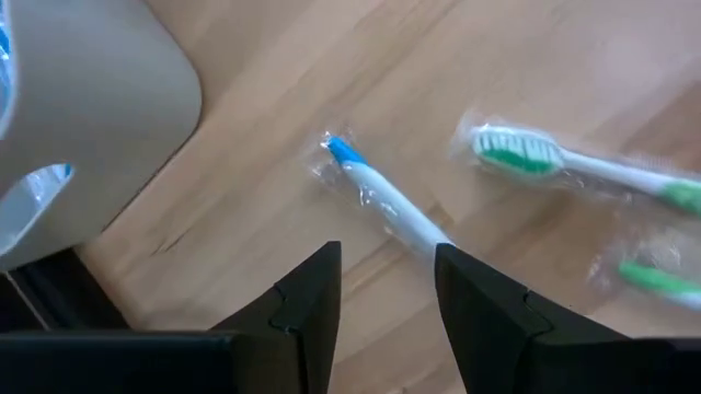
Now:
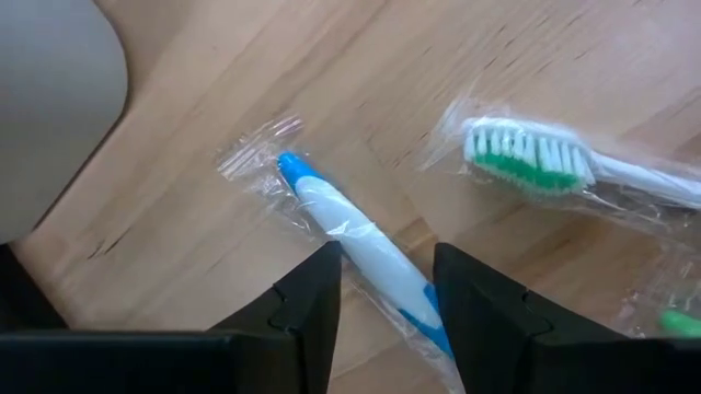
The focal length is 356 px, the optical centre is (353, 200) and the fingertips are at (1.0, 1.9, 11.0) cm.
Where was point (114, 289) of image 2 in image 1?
[172, 282]
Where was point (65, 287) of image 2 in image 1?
[124, 284]
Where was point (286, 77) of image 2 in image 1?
[333, 100]
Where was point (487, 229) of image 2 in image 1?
[491, 209]
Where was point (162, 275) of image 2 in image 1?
[220, 265]
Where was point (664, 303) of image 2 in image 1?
[620, 258]
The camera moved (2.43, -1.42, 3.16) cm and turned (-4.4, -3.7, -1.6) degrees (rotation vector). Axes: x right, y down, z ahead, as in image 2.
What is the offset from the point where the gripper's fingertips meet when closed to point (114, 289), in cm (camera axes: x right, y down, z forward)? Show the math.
Same point in image 1: (172, 282)
Lens distortion: small
Without the rotation = (172, 282) rotated by (4.4, 3.7, 1.6) degrees = (201, 247)
Parallax in x = 201 − 114 = 87 px
Pixels from centre = 201 − 353 = -152 px
Depth = (focal length × move right − pixels from centre × move ahead) / parallax = (356 × 2.43 − (-152) × 3.16) / 87 = (865.08 − (-480.32)) / 87 = 1345.4 / 87 = 15.5 cm
Right of the camera ≈ -10.6 cm
Down from the camera ≈ 3.9 cm
From the fingertips = (right, down, depth) − fingertips = (-10.6, 3.9, 15.5) − (1.0, 1.9, 11.0) = (-11.6, 2.0, 4.5) cm
Between the fingers? no
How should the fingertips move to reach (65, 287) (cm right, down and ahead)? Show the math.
Same point in image 1: (124, 284)
Lens distortion: small
Without the rotation = (124, 284) rotated by (4.4, 3.7, 1.6) degrees = (156, 247)
Parallax in x = 156 − 65 = 91 px
Pixels from centre = 156 − 353 = -197 px
Depth = (focal length × move right − pixels from centre × move ahead) / parallax = (356 × 2.43 − (-197) × 3.16) / 91 = (865.08 − (-622.52)) / 91 = 1487.6 / 91 = 16.3 cm
Right of the camera ≈ -13.4 cm
Down from the camera ≈ 4.1 cm
From the fingertips = (right, down, depth) − fingertips = (-13.4, 4.1, 16.3) − (1.0, 1.9, 11.0) = (-14.4, 2.2, 5.3) cm
Between the fingers? no
